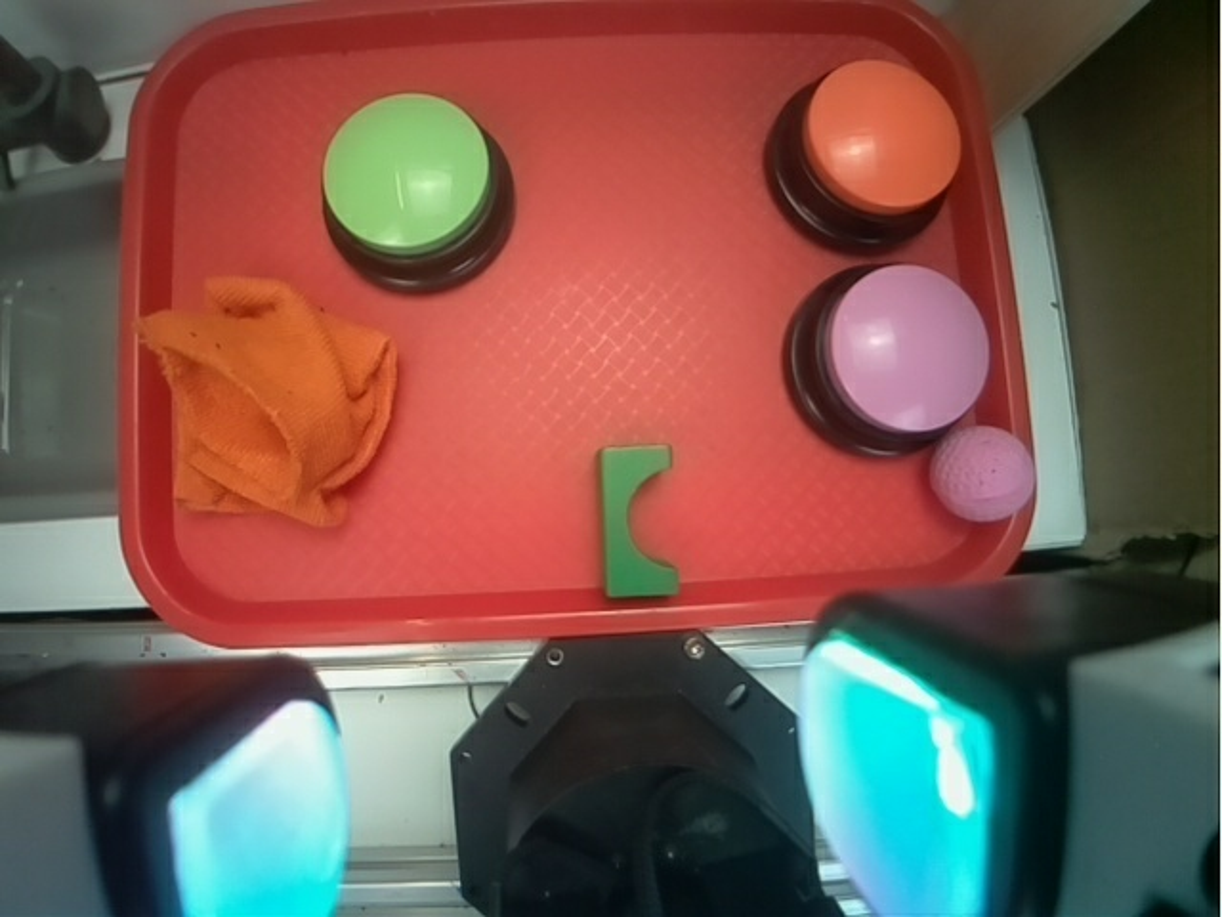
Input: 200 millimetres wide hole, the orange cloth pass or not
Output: Yep.
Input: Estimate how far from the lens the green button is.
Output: Around 256 millimetres.
